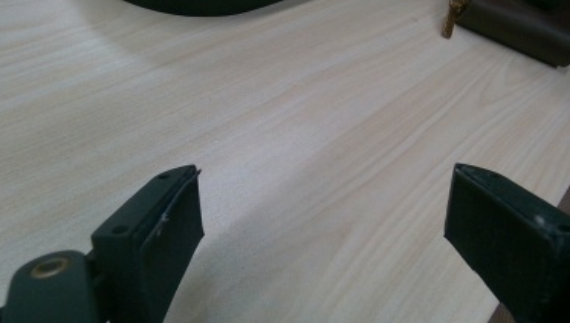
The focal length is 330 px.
The surface at 228,57 sits seven inches from the camera.
From the viewpoint of this photo, the surface at 361,224 is six inches away.
Relative to the camera, the surface at 422,261 sits at a depth of six inches.
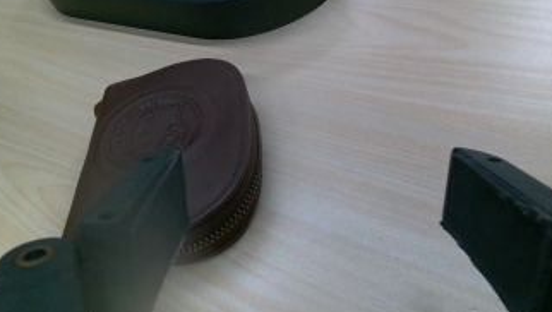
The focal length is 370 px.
The surface at 400,297 sits five inches from the camera.
From the viewpoint of this photo, the surface at 391,216 is six inches away.
Relative to the camera, the surface at 203,30 sits at a depth of ten inches.
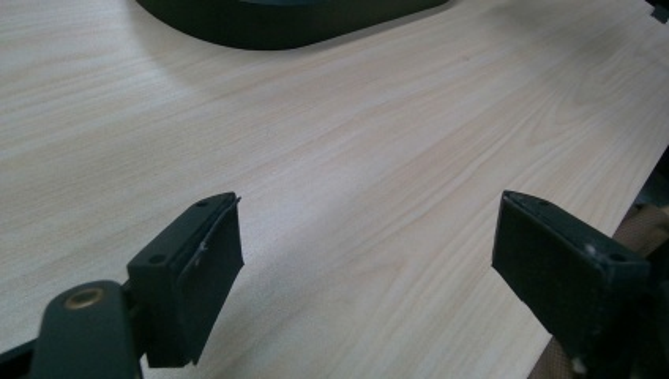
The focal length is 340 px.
The surface at 499,262 sits four inches from the camera.
From the viewpoint of this photo, the surface at 512,213 is three inches away.
Relative to the camera, the surface at 619,188 sits at a depth of nine inches.
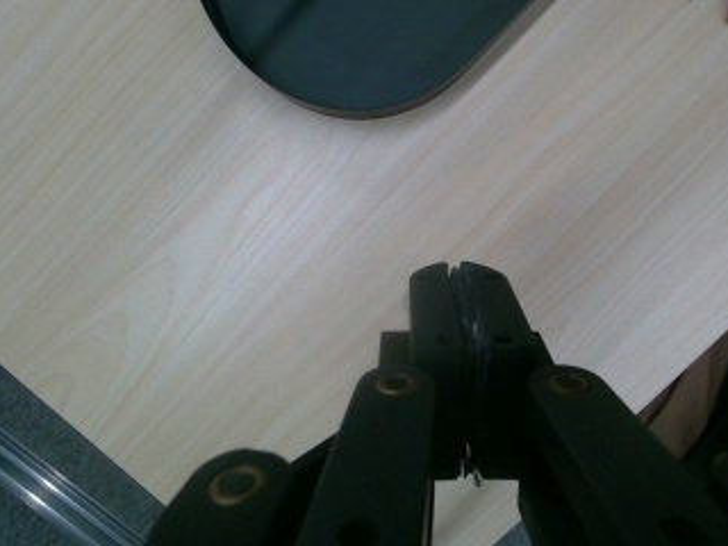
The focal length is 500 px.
The surface at 253,149 sits eleven inches from the camera.
From the viewpoint of this photo, the surface at 55,123 is eleven inches away.
Relative to the camera, the surface at 713,64 sits at a depth of ten inches.
